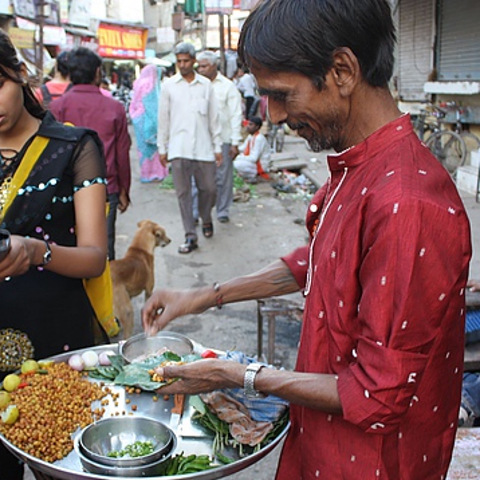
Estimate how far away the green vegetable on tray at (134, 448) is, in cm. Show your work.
Opposite edges: (108, 456), (154, 445)
Real size ~ 13.6 cm
Size in the image = sqrt((154 - 108)**2 + (456 - 445)**2) = 47 px
Focal length ~ 620 px
Depth = focal length * real size / size in the image = 620 * 13.6 / 47 = 179.4 cm
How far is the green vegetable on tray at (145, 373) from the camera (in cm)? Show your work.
Opposite edges: (98, 366), (198, 359)
Real size ~ 34.3 cm
Size in the image = sqrt((198 - 98)**2 + (366 - 359)**2) = 100 px
Depth = focal length * real size / size in the image = 620 * 34.3 / 100 = 212.7 cm
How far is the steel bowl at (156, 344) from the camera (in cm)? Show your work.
Opposite edges: (118, 350), (192, 342)
Real size ~ 27.4 cm
Size in the image = sqrt((192 - 118)**2 + (350 - 342)**2) = 74 px
Depth = focal length * real size / size in the image = 620 * 27.4 / 74 = 229.6 cm
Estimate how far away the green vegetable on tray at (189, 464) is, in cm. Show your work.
Opposite edges: (165, 469), (214, 465)
Real size ~ 13.4 cm
Size in the image = sqrt((214 - 165)**2 + (469 - 465)**2) = 49 px
Depth = focal length * real size / size in the image = 620 * 13.4 / 49 = 169.6 cm
